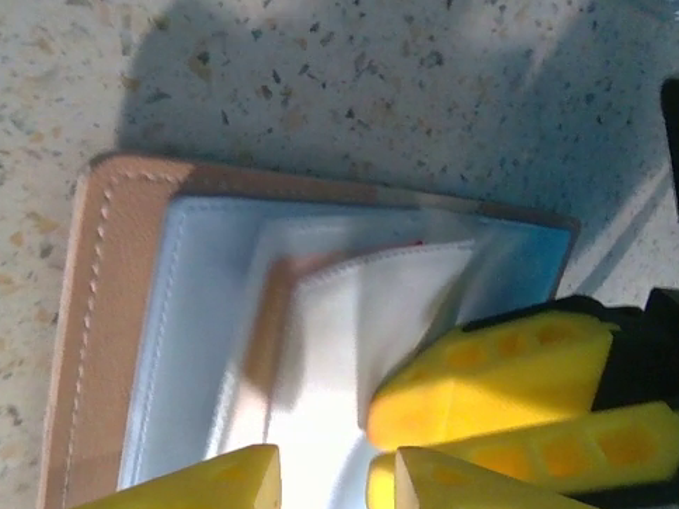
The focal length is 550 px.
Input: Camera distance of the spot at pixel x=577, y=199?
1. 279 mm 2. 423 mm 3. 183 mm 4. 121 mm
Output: 3. 183 mm
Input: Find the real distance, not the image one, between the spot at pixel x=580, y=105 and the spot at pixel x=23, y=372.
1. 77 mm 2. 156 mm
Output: 2. 156 mm
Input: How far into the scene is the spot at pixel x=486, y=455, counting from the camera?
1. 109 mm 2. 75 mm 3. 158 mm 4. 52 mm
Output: 1. 109 mm
